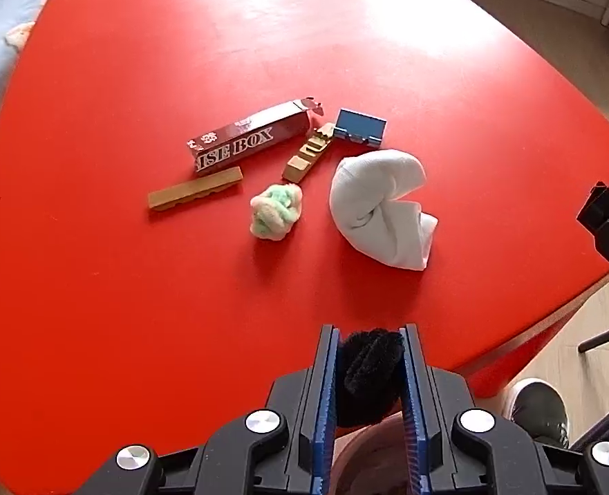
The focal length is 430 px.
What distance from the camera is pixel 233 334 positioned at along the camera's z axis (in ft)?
0.659

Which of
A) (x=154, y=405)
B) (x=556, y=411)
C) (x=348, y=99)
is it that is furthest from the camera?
(x=556, y=411)

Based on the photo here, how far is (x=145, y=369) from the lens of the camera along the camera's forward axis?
0.626 feet

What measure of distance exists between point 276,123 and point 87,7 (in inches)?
14.67

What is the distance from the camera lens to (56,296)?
0.693 ft

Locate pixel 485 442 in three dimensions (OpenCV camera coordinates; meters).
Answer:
(0.033, 0.037, 0.068)

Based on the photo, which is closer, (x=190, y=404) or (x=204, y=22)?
(x=190, y=404)

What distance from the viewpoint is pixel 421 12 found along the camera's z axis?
0.392 m

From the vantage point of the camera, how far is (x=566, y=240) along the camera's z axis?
0.229m

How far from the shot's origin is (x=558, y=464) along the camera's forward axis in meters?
0.065

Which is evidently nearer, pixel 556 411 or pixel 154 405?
pixel 154 405

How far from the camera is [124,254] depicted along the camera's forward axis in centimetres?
22.6

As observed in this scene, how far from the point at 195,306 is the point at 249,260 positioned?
3.8cm

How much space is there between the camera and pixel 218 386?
0.613ft

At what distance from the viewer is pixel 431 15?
38.9 cm

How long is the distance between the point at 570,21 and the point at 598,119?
1.733m

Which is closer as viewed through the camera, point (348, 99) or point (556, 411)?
point (348, 99)

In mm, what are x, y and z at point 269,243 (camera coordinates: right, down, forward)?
(-19, -2, 230)

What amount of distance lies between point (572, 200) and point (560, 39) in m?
1.590

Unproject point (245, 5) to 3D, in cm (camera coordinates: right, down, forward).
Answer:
(-7.1, -25.1, 39.3)

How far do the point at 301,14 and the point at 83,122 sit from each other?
0.233 meters

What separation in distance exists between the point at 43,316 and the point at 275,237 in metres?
0.141

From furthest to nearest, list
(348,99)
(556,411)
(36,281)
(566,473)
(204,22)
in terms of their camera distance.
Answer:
(556,411), (204,22), (348,99), (36,281), (566,473)
